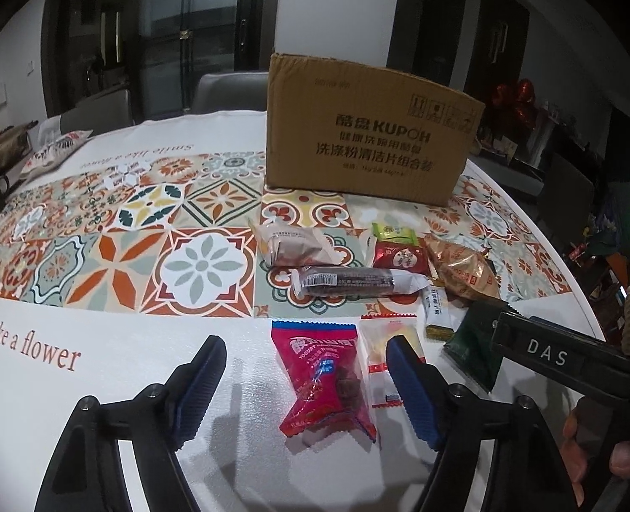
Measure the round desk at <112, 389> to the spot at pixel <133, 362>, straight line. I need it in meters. Roughly 0.03 m
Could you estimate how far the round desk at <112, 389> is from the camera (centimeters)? Roughly 11 cm
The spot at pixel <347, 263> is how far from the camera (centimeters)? Roughly 22 cm
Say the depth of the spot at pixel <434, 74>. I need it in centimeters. Roughly 221 cm
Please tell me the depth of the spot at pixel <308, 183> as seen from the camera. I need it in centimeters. Roughly 29 cm
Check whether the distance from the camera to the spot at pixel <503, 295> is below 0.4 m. Yes
